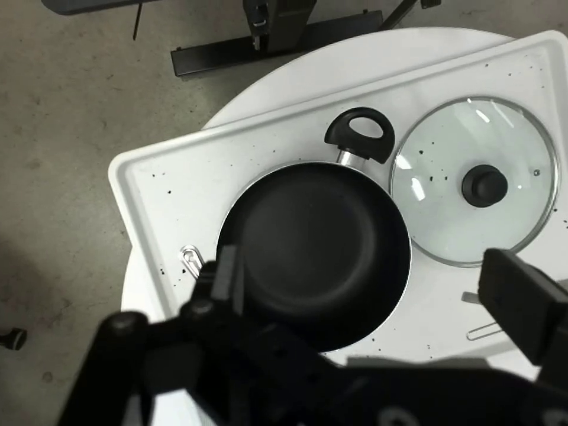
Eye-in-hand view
Operator: Which is nearer to us in this shot, pixel (248, 127) or pixel (207, 90)? Answer in a sentence.
Robot: Pixel (248, 127) is closer.
Operator: Judging from the image, how far is pixel (207, 90) from pixel (168, 308)? A rough figure will do. Tell me briefly.
Robot: Roughly 888 mm.
Operator: For this image, is the camera closer to pixel (102, 157) or not, when compared with pixel (168, 308)? Write 1 for yes and 0 for no.
Robot: 0
